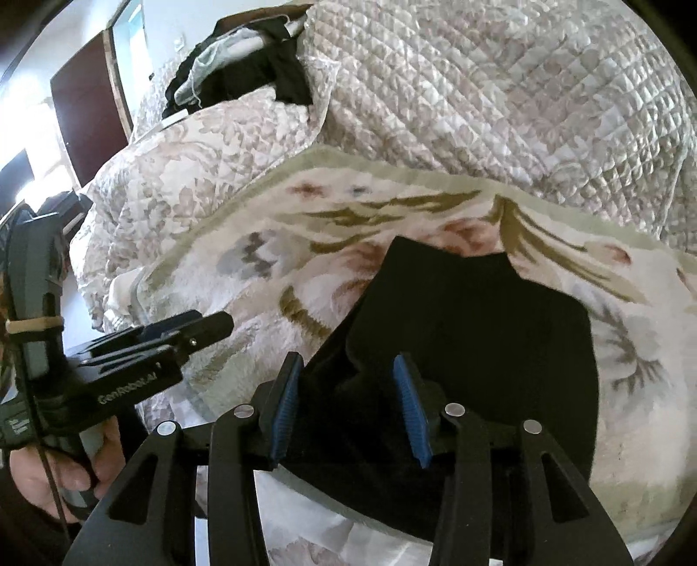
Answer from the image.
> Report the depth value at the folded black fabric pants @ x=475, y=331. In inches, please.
6.7 in
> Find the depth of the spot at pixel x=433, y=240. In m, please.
0.281 m
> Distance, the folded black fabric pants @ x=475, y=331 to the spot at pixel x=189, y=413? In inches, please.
9.1 in
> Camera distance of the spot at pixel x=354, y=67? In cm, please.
40.7 cm
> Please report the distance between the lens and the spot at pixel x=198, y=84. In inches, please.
15.5 in
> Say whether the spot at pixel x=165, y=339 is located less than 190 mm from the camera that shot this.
yep
